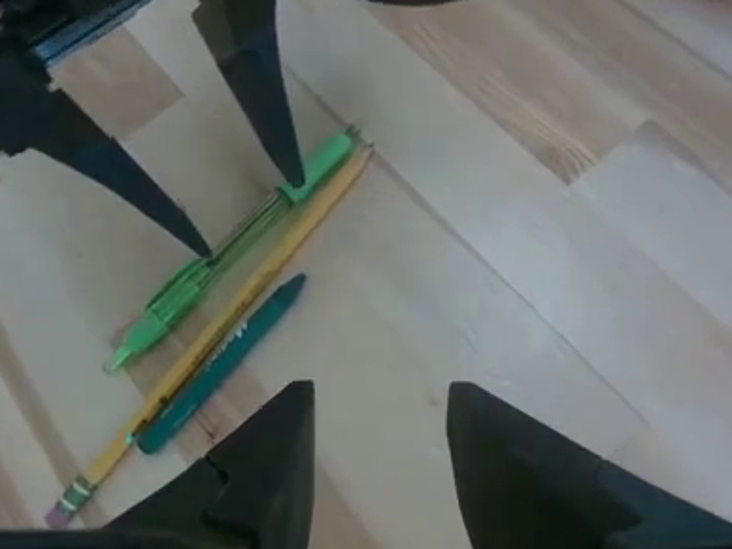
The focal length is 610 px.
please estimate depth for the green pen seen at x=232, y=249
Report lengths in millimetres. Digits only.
247

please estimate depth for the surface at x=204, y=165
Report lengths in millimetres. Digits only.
265

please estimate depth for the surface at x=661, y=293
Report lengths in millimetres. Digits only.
226

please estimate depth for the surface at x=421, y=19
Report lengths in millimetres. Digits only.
279

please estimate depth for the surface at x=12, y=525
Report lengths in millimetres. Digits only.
219

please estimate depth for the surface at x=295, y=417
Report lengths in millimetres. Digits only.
87

